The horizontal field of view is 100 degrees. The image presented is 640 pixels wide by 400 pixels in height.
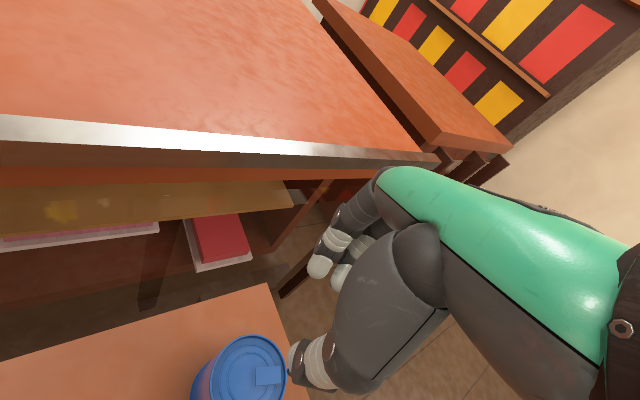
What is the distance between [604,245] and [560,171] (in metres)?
3.122

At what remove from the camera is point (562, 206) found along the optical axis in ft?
7.834

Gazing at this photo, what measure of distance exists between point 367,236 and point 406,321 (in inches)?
5.01

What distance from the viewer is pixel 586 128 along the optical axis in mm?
2240

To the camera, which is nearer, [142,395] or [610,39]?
[142,395]

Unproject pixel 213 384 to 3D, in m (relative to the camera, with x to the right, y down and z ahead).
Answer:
(-0.087, 0.150, 0.218)

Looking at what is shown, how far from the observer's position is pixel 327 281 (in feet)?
4.873

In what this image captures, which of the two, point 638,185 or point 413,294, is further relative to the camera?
point 638,185

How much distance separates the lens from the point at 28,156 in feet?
0.741

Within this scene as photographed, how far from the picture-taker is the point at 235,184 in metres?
0.935

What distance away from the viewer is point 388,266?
0.094 meters

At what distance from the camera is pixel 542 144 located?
2464mm

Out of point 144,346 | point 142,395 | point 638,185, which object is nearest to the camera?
point 142,395

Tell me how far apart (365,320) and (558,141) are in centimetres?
315.3

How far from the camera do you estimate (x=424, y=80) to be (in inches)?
59.21

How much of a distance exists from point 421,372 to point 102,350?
160.0 cm

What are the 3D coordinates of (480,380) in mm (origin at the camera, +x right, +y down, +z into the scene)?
(966, 1087, 1612)

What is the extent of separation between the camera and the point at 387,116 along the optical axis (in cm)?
80.4

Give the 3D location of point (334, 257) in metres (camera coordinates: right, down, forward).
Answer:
(0.012, 0.046, 0.216)

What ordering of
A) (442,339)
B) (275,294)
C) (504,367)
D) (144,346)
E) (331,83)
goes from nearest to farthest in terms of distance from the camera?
(504,367), (144,346), (331,83), (275,294), (442,339)

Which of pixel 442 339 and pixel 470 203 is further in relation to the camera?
pixel 442 339

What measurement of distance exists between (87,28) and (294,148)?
1.128ft

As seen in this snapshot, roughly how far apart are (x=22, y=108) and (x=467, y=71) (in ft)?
9.441
